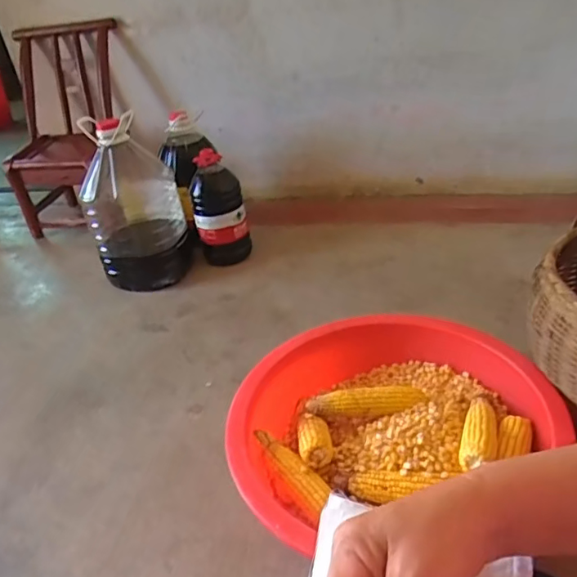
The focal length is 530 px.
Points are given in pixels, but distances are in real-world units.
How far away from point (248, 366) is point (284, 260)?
39.2cm

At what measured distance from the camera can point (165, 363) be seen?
4.163 feet

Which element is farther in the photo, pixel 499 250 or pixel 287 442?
pixel 499 250

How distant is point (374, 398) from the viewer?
91.5cm

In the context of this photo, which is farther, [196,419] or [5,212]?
[5,212]

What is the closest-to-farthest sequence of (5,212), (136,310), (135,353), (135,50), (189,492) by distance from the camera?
1. (189,492)
2. (135,353)
3. (136,310)
4. (135,50)
5. (5,212)

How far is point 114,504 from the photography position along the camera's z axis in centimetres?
92.8

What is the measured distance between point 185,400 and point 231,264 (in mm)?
552

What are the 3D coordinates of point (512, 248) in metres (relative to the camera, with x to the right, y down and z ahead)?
(0.640, -0.113, 1.512)

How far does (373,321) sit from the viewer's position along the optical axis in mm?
1046

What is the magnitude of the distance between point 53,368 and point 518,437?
1024mm

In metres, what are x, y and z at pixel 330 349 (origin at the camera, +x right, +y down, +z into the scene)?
(0.083, 0.121, 1.050)

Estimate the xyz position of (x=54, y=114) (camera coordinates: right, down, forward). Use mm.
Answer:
(-829, -618, 1876)

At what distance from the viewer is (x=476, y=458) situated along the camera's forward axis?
0.741 m

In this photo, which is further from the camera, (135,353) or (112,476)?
(135,353)

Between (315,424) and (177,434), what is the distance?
33.1 cm

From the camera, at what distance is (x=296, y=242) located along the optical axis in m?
1.597

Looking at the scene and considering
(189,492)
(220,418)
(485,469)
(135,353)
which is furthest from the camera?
(135,353)

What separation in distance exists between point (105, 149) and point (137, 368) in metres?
0.574

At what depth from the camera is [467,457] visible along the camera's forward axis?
754mm

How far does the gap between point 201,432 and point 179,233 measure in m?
0.700

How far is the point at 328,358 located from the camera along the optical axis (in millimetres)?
1058

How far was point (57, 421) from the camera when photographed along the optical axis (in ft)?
3.675
